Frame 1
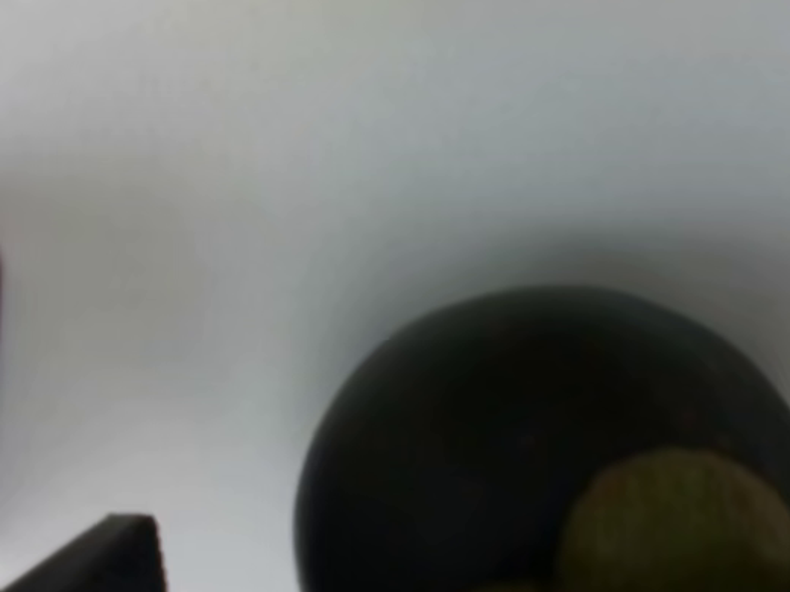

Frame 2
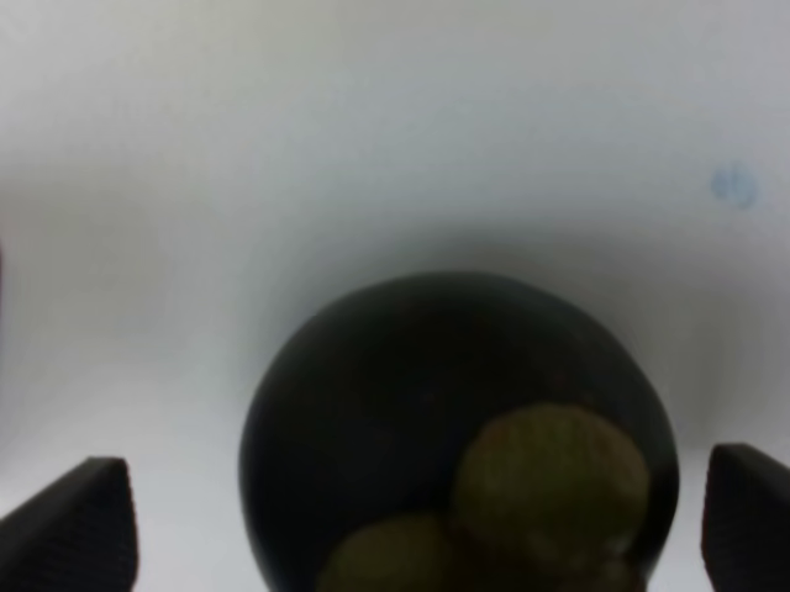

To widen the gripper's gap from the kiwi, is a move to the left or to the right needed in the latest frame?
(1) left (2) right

(1)

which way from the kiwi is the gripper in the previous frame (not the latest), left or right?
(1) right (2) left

(2)

